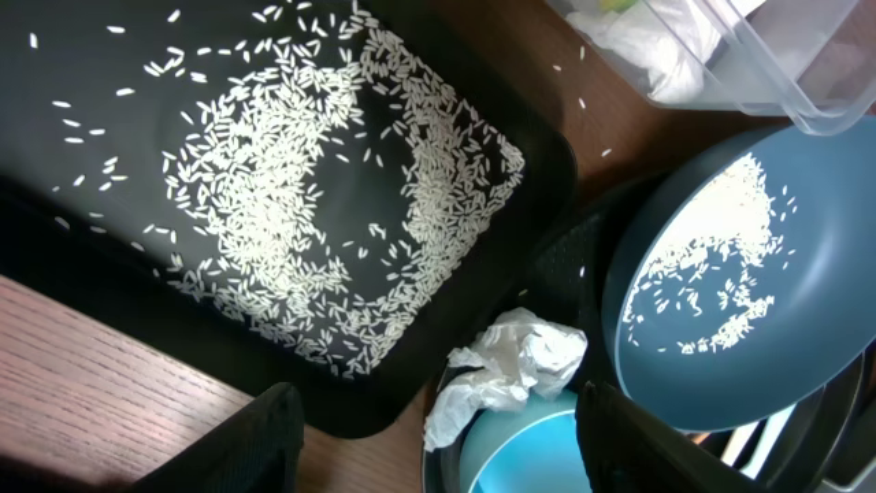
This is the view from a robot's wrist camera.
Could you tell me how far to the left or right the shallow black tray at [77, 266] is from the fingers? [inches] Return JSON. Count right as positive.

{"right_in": -6.4}

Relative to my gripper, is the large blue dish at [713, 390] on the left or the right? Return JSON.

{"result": "right"}

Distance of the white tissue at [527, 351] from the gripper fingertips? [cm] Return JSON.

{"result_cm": 15.9}

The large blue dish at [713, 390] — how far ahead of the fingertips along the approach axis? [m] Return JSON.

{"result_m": 0.160}

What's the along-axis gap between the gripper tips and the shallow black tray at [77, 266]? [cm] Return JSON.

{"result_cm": 10.3}

